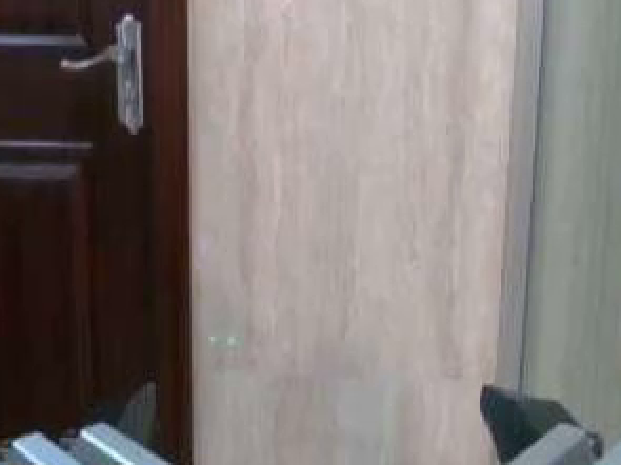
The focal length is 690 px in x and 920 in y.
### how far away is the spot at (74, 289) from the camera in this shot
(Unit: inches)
47.9 in.

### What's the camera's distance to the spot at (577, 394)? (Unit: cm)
93.3 cm.

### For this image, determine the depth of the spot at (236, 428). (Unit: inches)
46.2 in.

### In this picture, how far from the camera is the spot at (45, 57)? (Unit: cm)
114.0 cm.

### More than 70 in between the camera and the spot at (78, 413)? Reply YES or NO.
NO.

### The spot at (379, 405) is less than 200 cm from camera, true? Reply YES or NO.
YES.

